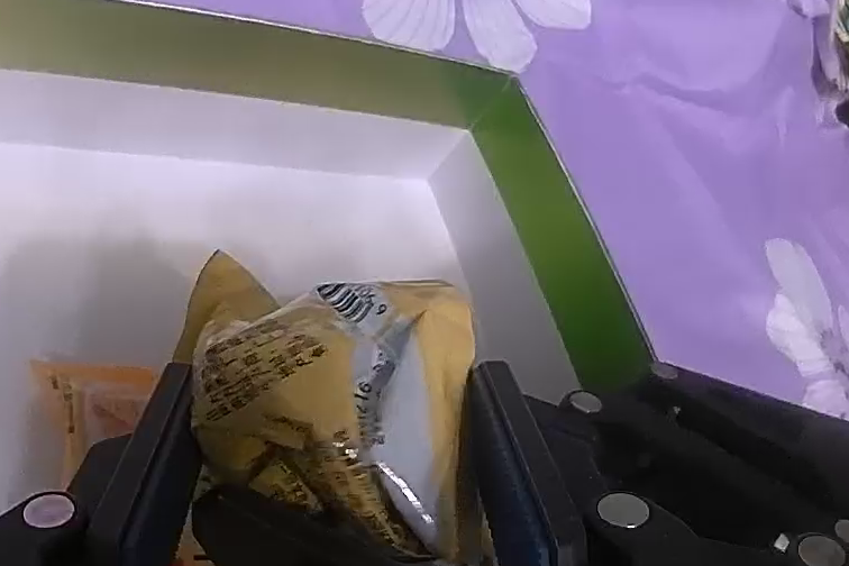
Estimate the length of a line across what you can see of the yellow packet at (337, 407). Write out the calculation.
Physical span ≈ 4.3 cm
Edge pixels: (193, 388), (459, 423)
Span in the image = √((459 − 193)² + (423 − 388)²) = 268 px
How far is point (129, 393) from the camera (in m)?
0.160
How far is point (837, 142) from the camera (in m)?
0.595
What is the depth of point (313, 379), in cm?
10.2
